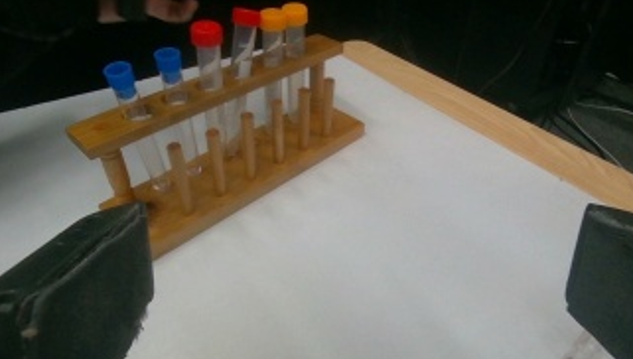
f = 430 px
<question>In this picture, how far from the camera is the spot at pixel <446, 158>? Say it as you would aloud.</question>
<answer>four hundred four millimetres</answer>
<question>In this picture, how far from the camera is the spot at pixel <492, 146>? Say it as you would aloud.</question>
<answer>four hundred twenty millimetres</answer>
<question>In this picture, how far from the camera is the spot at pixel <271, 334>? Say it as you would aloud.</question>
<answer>two hundred fifty-eight millimetres</answer>
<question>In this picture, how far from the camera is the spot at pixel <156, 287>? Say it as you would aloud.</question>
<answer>two hundred eighty-five millimetres</answer>
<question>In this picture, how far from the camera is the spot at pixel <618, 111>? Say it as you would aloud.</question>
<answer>one thousand seven hundred thirty-five millimetres</answer>
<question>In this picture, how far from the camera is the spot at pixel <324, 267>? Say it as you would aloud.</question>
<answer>three hundred millimetres</answer>
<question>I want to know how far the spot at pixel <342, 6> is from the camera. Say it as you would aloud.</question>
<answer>one thousand five hundred six millimetres</answer>
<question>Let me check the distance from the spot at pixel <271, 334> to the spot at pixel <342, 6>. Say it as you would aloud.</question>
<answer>one thousand four hundred thirty-two millimetres</answer>
